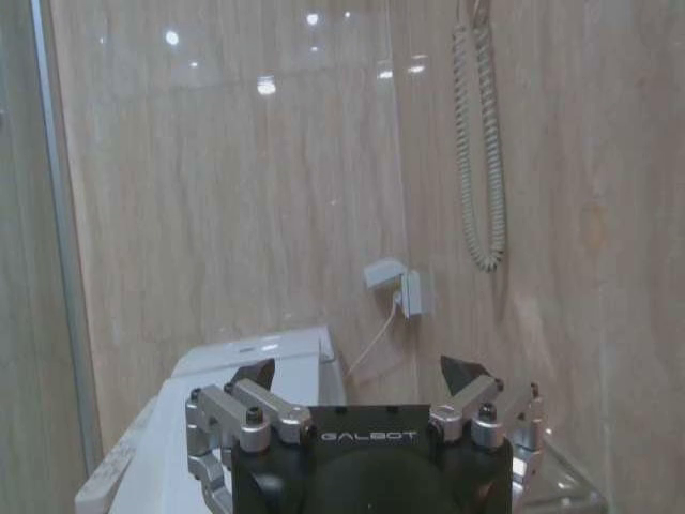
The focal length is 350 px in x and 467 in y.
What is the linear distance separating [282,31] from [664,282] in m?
1.131

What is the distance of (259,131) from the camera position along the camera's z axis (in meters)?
1.118

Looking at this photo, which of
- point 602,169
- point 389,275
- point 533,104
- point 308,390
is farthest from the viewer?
point 389,275

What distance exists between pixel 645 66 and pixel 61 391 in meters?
1.425

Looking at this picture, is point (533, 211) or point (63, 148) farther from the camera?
point (63, 148)

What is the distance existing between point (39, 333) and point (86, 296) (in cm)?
13.8

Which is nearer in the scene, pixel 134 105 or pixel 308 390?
pixel 308 390

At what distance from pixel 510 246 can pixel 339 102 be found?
2.548ft

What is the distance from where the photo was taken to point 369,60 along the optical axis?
1126 millimetres

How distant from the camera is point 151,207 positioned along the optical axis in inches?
43.73

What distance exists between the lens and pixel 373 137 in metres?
1.119

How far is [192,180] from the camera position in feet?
3.652

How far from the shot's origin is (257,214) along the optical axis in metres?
1.112

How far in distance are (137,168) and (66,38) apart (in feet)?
1.274

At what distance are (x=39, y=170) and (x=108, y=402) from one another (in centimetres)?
57.0

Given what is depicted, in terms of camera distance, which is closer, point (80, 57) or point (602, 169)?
point (602, 169)

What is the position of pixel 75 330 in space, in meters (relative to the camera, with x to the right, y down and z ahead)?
(-0.862, 0.157, 1.101)

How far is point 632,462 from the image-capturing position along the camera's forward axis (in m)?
0.299

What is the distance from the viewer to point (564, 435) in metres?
0.375

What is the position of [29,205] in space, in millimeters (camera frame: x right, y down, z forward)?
(-921, -131, 1005)

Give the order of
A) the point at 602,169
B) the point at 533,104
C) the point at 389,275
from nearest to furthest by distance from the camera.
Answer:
the point at 602,169
the point at 533,104
the point at 389,275

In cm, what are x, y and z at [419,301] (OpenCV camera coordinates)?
(20.9, 7.8, 98.5)

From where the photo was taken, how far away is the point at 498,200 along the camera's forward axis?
1.508ft
